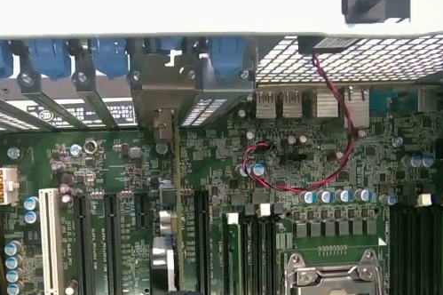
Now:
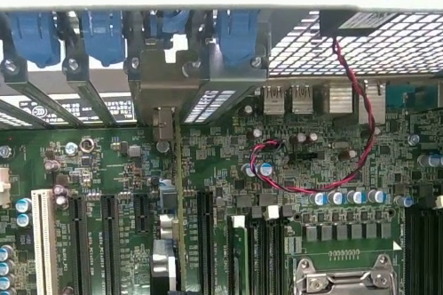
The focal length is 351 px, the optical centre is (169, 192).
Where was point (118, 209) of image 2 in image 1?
[120, 207]
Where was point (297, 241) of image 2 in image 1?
[288, 237]
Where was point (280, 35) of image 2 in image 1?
[266, 49]
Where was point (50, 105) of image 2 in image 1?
[56, 110]
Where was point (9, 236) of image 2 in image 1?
[17, 232]
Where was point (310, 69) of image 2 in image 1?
[298, 77]
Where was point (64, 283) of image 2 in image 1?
[69, 276]
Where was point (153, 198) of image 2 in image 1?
[152, 197]
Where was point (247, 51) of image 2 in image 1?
[235, 65]
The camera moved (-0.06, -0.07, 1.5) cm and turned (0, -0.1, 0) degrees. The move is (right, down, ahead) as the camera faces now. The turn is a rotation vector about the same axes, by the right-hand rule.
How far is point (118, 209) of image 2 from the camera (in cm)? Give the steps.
In image 1: (120, 207)
Lens distortion: small
With the camera's turn undone = (120, 207) rotated by (0, 0.1, 0) degrees = (121, 207)
Disparity in x = 121 − 118 = 3 px, too small to triangulate
Depth by eye ≈ 22.7 cm
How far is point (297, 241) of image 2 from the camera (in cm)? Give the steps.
In image 1: (288, 237)
Lens distortion: small
With the camera's turn undone = (288, 237) rotated by (0, 0.1, 0) degrees = (289, 237)
Disparity in x = 289 − 297 = -8 px, too small to triangulate
Depth by eye ≈ 23.4 cm
